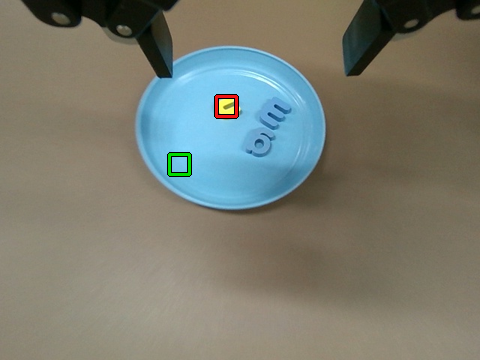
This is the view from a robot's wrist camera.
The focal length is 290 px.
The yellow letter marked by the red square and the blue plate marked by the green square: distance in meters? around 0.087 m
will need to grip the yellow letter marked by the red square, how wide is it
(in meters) around 0.025 m
